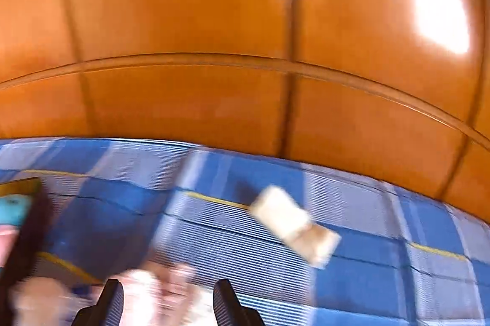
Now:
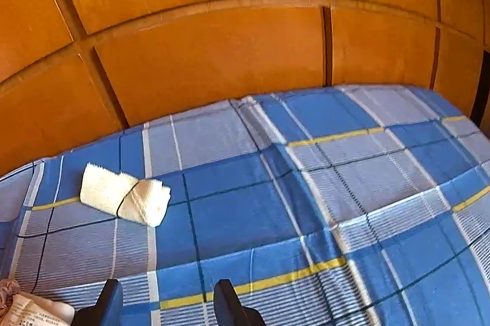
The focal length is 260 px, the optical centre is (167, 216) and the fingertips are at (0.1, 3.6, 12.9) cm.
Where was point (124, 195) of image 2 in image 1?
[298, 229]
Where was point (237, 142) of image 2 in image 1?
[378, 223]
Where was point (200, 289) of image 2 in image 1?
out of view
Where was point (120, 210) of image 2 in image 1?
[288, 240]
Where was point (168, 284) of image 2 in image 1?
[319, 322]
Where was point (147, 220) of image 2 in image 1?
[314, 261]
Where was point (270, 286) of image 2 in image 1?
out of view
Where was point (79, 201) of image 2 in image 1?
[245, 211]
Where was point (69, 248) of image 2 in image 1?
[232, 252]
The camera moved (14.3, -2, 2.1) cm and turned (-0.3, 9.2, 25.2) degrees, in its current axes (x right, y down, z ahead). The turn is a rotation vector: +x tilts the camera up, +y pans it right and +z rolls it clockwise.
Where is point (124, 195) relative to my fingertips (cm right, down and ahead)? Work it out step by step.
In image 1: (298, 229)
Lens distortion: too large to triangulate
Depth ≈ 26.9 cm
Right of the camera ≈ -4.6 cm
Down from the camera ≈ -2.2 cm
Offset = (right, down, depth) - fingertips = (-4.6, -2.2, 26.9) - (0.1, 3.6, 12.9) = (-4.7, -5.8, 14.0) cm
Between the fingers? no
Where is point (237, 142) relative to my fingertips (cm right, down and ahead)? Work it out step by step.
In image 1: (378, 223)
Lens distortion: too large to triangulate
Depth ≈ 30.5 cm
Right of the camera ≈ 8.7 cm
Down from the camera ≈ -9.1 cm
Offset = (right, down, depth) - fingertips = (8.7, -9.1, 30.5) - (0.1, 3.6, 12.9) = (8.6, -12.7, 17.6) cm
Between the fingers? no
